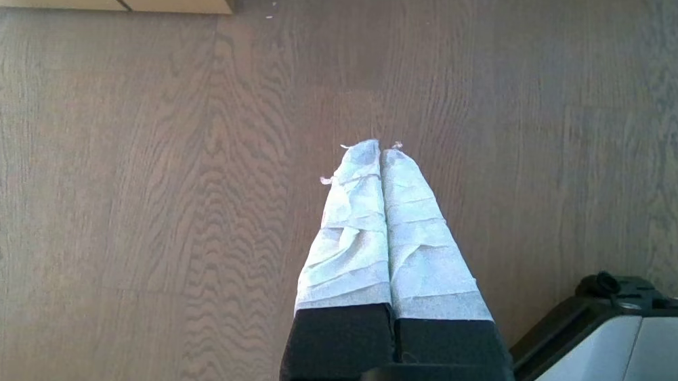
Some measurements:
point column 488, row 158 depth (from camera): 65.1 cm
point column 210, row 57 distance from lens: 65.8 cm
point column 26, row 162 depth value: 65.6 cm
